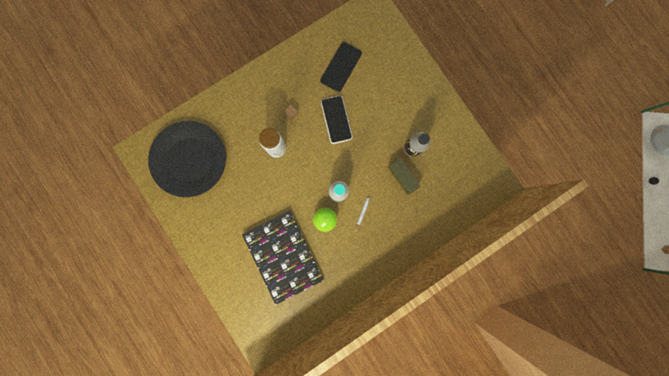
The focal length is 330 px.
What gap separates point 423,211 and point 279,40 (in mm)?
1210

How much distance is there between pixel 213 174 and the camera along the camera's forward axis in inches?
40.46

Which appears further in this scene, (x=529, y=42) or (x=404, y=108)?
(x=529, y=42)

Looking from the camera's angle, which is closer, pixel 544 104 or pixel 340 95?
pixel 340 95

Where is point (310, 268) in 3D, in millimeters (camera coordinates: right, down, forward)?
(-73, 245, 1004)

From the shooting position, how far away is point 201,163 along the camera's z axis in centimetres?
103.7

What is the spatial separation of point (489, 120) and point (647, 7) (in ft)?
3.563

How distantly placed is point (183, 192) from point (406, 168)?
68.7 cm

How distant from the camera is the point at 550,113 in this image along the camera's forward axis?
1721 mm

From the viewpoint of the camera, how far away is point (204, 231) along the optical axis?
1024mm

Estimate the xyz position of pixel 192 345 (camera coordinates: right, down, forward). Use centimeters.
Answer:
(-67.7, 75.1, 158.0)

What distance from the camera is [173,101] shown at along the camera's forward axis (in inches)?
65.94

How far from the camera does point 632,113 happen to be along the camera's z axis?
173.3cm

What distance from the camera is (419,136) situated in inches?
36.72

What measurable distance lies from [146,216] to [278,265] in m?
0.979

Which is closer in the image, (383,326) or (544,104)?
(383,326)

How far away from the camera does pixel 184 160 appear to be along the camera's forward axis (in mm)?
1037
